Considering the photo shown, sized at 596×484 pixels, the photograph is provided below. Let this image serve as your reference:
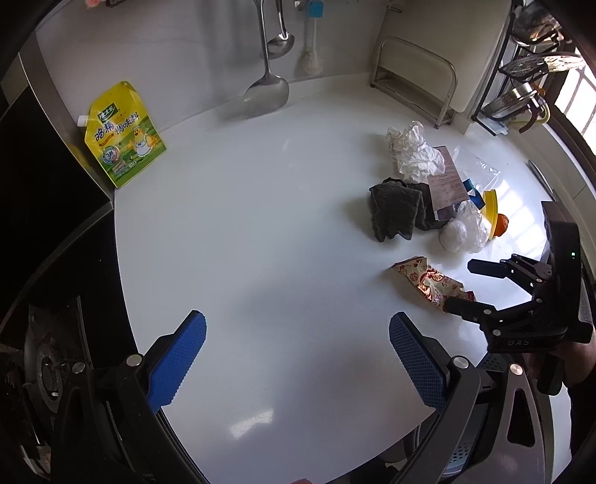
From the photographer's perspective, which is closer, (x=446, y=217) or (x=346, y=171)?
(x=446, y=217)

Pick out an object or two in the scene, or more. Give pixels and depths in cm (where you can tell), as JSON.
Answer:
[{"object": "yellow seasoning pouch", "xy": [123, 138], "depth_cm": 27.9}, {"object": "metal rack", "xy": [417, 78], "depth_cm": 35.4}, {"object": "brush", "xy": [309, 60], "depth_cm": 35.2}, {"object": "metal spatula", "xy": [266, 89], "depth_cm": 32.5}, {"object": "black stove", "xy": [45, 223]}]

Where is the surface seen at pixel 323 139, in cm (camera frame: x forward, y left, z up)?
(35.9, -4.4, 18.8)

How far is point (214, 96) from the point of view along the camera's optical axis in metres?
0.34

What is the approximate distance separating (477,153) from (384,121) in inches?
9.44

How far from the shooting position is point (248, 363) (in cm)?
21.2

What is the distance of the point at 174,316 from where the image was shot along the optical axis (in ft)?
0.76

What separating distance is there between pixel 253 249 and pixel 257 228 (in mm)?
29

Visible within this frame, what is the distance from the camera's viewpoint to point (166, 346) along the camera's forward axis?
74 mm

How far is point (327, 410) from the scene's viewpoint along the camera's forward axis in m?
0.19

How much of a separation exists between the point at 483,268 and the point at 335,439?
0.848 feet

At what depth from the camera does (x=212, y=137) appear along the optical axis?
1.216 feet

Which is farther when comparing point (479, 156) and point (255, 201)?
point (479, 156)

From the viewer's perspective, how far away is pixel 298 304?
9.45 inches

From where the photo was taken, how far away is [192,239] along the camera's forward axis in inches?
10.86

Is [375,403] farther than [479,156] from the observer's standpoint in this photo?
No

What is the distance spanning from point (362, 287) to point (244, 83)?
1.371 feet

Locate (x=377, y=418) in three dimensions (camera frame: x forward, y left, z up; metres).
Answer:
(0.182, -0.084, -0.180)
